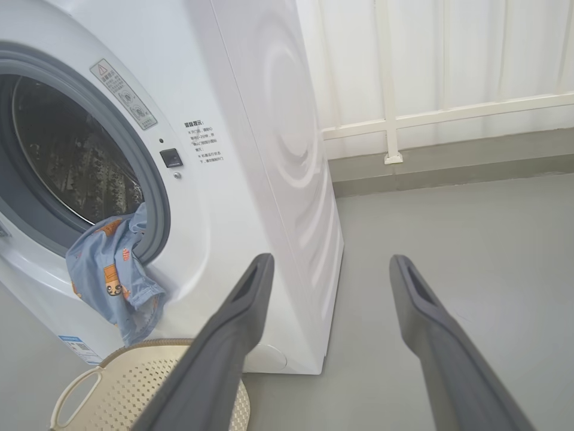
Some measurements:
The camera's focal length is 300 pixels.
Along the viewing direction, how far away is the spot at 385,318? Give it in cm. 63.3 cm
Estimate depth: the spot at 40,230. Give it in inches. 21.4 in
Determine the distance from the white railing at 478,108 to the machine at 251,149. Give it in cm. 111.5 cm
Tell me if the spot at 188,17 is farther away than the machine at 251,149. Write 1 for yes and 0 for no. 0
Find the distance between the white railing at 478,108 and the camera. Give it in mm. 1090 mm
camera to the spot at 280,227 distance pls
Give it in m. 0.434 m
